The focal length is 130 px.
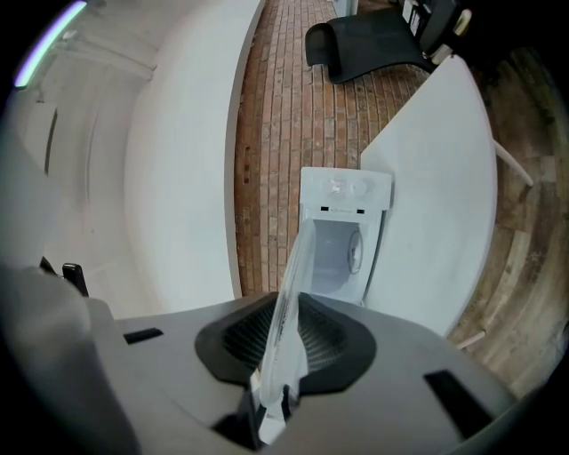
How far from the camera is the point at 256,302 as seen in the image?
0.280ft

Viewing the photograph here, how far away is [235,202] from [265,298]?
2.575ft

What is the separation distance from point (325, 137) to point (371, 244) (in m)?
0.568

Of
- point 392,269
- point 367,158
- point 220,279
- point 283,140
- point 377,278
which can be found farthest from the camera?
point 220,279

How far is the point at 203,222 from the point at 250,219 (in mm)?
280

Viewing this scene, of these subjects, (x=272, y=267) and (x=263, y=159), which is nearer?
(x=263, y=159)

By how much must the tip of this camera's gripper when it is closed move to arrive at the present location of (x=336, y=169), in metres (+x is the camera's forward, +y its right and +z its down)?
(0.207, 0.134, -0.198)

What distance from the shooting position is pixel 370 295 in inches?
15.32

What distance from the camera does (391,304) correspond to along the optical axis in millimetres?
261

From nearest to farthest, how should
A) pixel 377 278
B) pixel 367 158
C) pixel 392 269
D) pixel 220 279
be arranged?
pixel 392 269 < pixel 377 278 < pixel 367 158 < pixel 220 279

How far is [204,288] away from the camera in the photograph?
837 mm

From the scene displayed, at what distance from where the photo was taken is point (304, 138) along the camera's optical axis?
629 millimetres

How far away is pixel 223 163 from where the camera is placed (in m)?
0.616

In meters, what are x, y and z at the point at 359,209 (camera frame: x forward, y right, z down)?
(0.351, 0.207, -0.049)

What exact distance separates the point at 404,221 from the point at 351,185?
0.518 ft

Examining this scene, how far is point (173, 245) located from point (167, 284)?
21.37 inches

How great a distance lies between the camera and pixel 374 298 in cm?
35.5

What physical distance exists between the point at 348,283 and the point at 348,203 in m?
0.349

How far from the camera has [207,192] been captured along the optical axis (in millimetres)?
667

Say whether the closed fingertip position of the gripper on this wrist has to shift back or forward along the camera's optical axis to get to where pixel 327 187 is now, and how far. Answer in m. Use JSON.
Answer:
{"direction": "forward", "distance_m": 0.226}

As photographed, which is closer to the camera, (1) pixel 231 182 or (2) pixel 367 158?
(2) pixel 367 158

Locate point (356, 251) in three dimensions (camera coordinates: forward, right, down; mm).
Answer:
(495, 276, 100)

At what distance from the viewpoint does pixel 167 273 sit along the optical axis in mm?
932

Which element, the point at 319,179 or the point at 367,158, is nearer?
the point at 319,179

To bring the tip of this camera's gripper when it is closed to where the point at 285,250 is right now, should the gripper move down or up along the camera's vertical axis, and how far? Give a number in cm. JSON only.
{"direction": "down", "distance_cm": 8.5}

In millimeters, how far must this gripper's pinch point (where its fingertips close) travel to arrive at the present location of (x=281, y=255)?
702

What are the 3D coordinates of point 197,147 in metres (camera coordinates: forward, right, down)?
(0.626, -0.507, -0.452)
